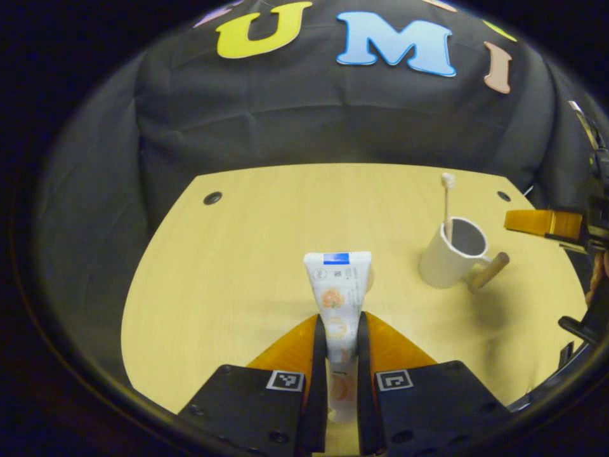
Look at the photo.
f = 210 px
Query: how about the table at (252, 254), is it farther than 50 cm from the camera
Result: No.
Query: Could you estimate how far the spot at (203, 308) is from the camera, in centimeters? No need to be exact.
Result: ~29 cm.
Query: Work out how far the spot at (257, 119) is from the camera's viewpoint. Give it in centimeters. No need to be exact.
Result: ~61 cm.
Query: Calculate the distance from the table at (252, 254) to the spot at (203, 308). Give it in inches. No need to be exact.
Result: ~6 in.
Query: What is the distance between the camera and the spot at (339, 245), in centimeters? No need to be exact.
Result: ~36 cm.
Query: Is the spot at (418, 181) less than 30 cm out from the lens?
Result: No.
